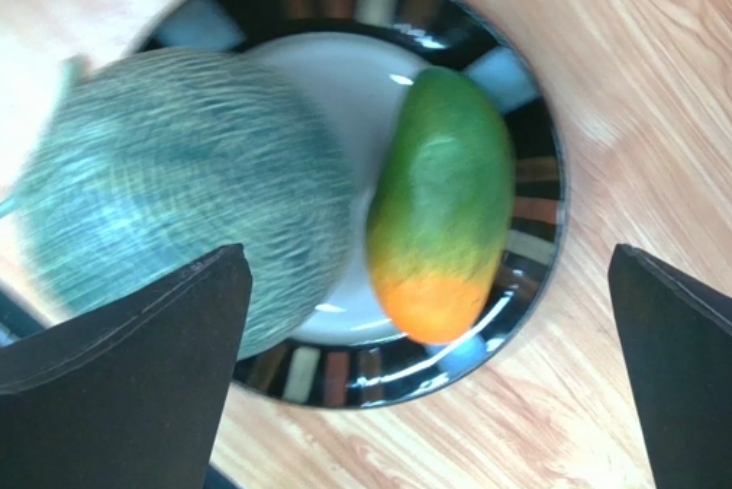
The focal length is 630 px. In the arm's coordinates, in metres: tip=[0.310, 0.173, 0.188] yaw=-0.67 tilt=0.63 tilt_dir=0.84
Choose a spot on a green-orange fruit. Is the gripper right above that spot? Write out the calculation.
Green-orange fruit: at (445, 205)
Spot straight below the gripper: (419, 165)
Error right in the image ≈ 0.010 m
Error up in the image ≈ -0.015 m
Image right, in the arm's axes = (cos(yaw), sin(yaw)) = (cos(-0.67), sin(-0.67)) = (0.784, -0.621)
Image up, in the arm's axes = (-sin(yaw), cos(yaw)) = (0.621, 0.784)
Move = error right × image right + error up × image up = 0.010 × (0.784, -0.621) + (-0.015) × (0.621, 0.784) = (-0.001, -0.018) m
Target = tip + move = (0.310, 0.173) + (-0.001, -0.018) = (0.309, 0.155) m
Distance to move = √((-0.001)² + (-0.018)²) = 0.018 m
Lined up (within 0.02 m)? 0.018 < 0.02, so yes
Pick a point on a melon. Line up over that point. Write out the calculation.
Melon: at (183, 196)
Spot straight below the gripper: (419, 165)
Error right in the image ≈ -0.074 m
Error up in the image ≈ 0.004 m
Image right, in the arm's axes = (cos(yaw), sin(yaw)) = (cos(-0.67), sin(-0.67)) = (0.784, -0.621)
Image up, in the arm's axes = (-sin(yaw), cos(yaw)) = (0.621, 0.784)
Move = error right × image right + error up × image up = -0.074 × (0.784, -0.621) + 0.004 × (0.621, 0.784) = (-0.056, 0.049) m
Target = tip + move = (0.310, 0.173) + (-0.056, 0.049) = (0.254, 0.222) m
Distance to move = √((-0.056)² + 0.049²) = 0.074 m
Lined up already (within 0.02 m)? 0.074 ≥ 0.02, so no
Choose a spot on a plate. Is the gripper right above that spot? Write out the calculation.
Plate: at (534, 131)
Spot straight below the gripper: (419, 165)
Error right in the image ≈ 0.054 m
Error up in the image ≈ 0.006 m
Image right, in the arm's axes = (cos(yaw), sin(yaw)) = (cos(-0.67), sin(-0.67)) = (0.784, -0.621)
Image up, in the arm's axes = (-sin(yaw), cos(yaw)) = (0.621, 0.784)
Move = error right × image right + error up × image up = 0.054 × (0.784, -0.621) + 0.006 × (0.621, 0.784) = (0.046, -0.029) m
Target = tip + move = (0.310, 0.173) + (0.046, -0.029) = (0.356, 0.144) m
Distance to move = √(0.046² + (-0.029)²) = 0.054 m
Lined up (within 0.02 m)? 0.054 ≥ 0.02, so no
